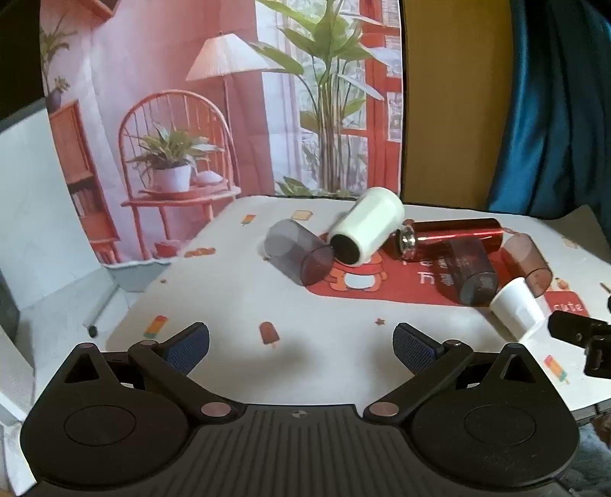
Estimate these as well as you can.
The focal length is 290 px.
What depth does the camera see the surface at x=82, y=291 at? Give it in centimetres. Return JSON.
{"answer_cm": 124.7}

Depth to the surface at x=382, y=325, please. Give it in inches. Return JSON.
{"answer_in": 13.7}

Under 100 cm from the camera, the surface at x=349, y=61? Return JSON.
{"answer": true}

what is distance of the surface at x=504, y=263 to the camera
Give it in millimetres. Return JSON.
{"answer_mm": 406}

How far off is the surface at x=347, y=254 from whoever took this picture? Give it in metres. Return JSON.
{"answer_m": 0.434}

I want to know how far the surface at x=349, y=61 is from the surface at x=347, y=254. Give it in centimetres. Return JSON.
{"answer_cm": 56.5}

